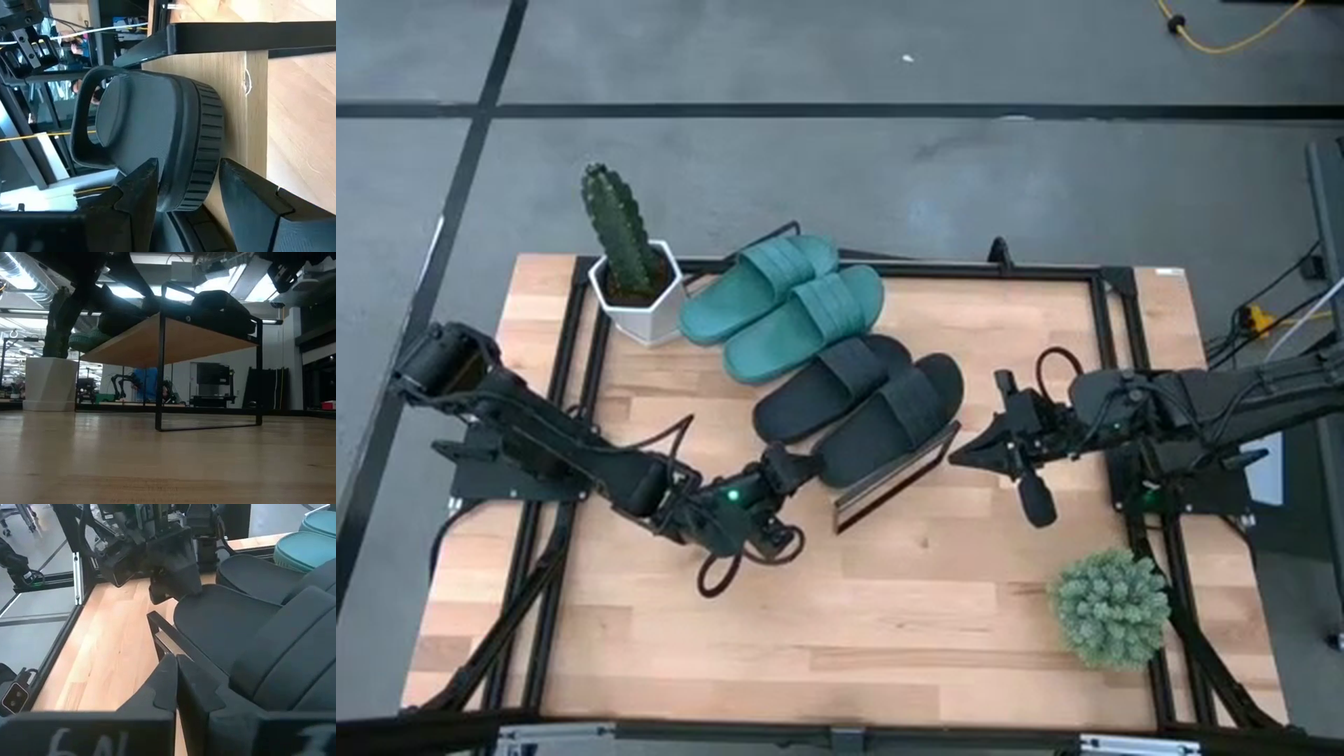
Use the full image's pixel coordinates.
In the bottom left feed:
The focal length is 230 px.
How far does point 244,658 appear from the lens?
0.517ft

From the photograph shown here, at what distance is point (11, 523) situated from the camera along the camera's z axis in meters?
5.117

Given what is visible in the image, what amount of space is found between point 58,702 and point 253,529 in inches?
125.50

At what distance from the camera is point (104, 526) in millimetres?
282

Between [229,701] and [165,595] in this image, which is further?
[165,595]

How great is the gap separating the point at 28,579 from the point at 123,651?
19.54 inches

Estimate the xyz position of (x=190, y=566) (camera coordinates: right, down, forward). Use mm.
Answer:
(25, -72, 260)

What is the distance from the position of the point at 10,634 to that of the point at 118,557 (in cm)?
233.6

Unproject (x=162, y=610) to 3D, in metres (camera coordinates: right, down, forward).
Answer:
(-0.015, -0.047, 0.557)

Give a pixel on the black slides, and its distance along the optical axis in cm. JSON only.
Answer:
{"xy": [297, 644], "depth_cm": 14.9}

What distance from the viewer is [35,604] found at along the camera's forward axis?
2.446 m

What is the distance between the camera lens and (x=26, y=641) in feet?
6.482

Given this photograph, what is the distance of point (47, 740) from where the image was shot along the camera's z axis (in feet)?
0.111

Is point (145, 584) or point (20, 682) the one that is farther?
point (145, 584)

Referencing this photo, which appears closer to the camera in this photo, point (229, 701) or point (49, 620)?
point (229, 701)

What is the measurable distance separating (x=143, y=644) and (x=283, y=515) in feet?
11.301

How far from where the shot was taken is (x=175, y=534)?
10.14 inches

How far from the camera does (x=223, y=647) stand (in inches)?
8.09
